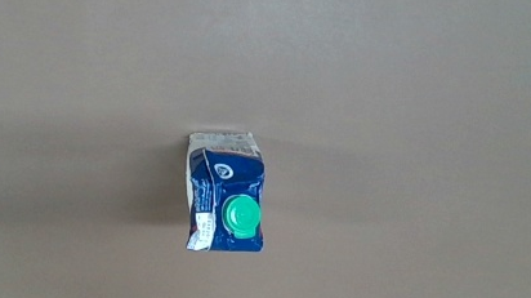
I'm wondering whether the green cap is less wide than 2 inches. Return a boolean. True
